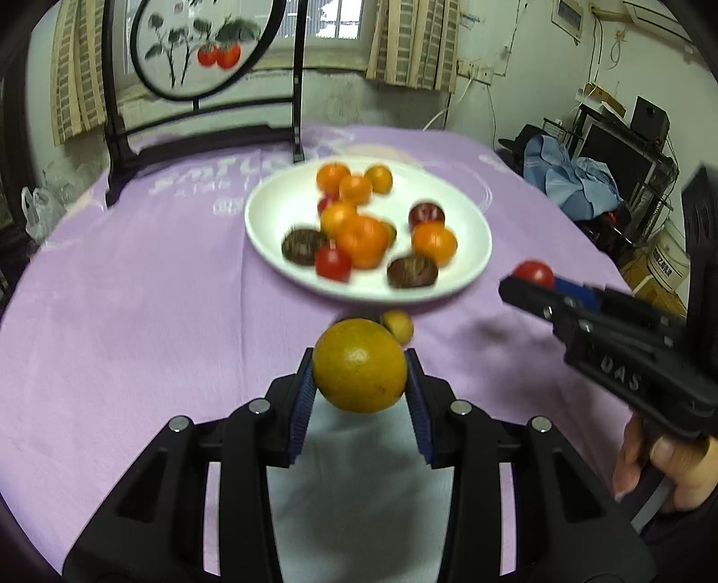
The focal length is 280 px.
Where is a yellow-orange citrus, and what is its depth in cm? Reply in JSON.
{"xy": [359, 366], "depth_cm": 9.4}
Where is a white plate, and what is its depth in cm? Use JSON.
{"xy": [278, 211], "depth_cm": 28.6}
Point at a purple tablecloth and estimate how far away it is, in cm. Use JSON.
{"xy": [135, 314], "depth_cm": 18.3}
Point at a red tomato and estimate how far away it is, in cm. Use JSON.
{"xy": [533, 274], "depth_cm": 14.1}
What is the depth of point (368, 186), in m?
0.306
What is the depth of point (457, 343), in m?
0.206
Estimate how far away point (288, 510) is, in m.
0.114
